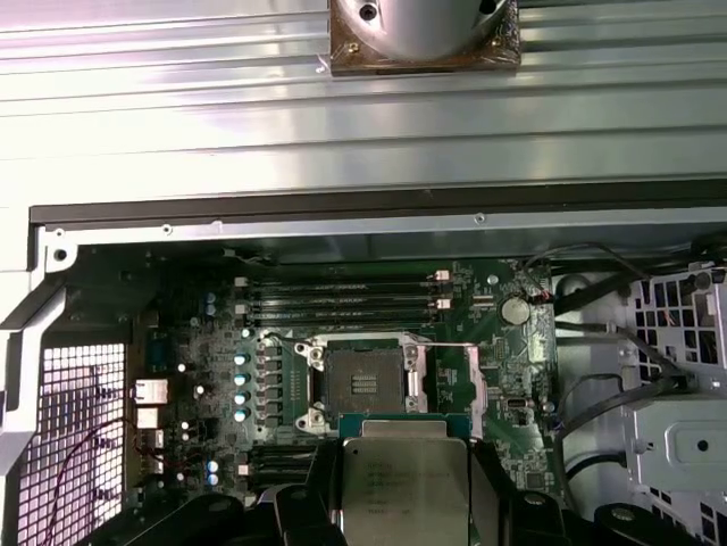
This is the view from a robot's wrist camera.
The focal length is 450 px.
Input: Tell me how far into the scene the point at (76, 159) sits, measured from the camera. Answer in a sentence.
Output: That's 38.9cm.
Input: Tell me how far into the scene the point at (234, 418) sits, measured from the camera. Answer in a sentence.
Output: That's 33.7cm.
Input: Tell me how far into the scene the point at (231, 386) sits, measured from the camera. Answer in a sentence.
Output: That's 34.0cm.
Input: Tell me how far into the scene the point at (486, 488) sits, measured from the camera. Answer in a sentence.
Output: That's 12.1cm.
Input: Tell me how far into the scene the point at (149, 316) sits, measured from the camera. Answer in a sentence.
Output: That's 32.3cm.
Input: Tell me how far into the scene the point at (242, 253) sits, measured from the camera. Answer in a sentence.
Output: That's 31.6cm.
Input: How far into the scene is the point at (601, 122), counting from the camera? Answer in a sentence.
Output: The depth is 36.9cm.
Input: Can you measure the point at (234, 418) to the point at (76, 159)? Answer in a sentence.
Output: I'd say 26.4cm.
